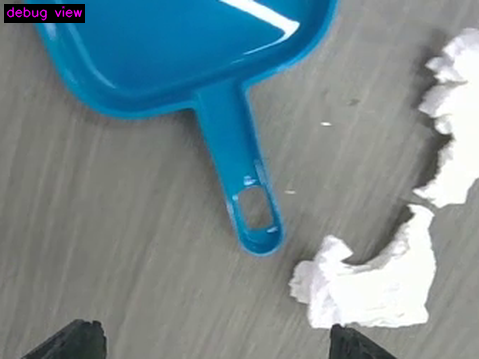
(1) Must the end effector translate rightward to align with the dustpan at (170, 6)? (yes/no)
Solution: No.
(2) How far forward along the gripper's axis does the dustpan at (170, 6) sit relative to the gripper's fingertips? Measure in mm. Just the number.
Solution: 147
